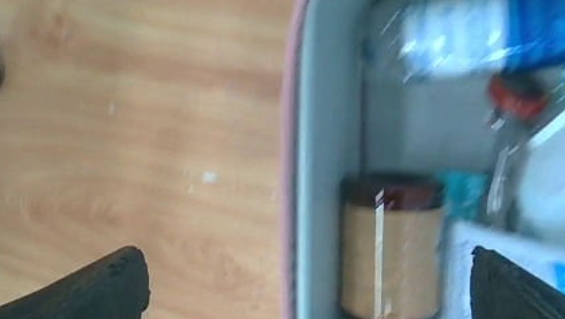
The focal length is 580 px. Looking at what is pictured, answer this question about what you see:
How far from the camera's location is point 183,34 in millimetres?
314

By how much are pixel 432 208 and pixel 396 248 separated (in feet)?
0.075

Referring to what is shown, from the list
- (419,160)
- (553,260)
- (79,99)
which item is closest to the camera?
(553,260)

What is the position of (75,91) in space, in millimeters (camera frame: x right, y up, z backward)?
(-118, 38, -343)

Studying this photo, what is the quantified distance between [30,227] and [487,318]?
0.318m

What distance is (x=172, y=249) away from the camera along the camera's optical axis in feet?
1.096

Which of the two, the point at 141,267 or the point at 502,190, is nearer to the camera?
the point at 141,267

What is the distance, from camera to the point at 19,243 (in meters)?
0.373

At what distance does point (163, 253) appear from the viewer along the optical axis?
33.6 cm

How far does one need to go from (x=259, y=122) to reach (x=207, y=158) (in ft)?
0.121

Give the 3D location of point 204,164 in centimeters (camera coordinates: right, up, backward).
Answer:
(-4.2, -0.3, -31.9)

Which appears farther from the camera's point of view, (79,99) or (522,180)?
(79,99)

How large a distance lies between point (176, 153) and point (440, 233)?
0.155m

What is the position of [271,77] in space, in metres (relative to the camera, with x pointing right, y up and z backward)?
(-0.005, 0.042, -0.301)

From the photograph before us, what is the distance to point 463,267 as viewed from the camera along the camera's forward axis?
0.241m

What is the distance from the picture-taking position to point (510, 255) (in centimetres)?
22.0

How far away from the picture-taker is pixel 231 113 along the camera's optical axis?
31.0 centimetres

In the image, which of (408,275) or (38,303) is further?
(408,275)

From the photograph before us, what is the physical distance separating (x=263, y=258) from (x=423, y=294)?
0.103 metres

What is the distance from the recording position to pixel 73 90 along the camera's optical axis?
1.126 ft

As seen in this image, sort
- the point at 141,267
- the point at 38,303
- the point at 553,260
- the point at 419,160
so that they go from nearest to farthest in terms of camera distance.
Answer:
the point at 38,303
the point at 141,267
the point at 553,260
the point at 419,160

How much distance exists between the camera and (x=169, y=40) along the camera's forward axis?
1.041 feet

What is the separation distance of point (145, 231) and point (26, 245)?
3.51 inches
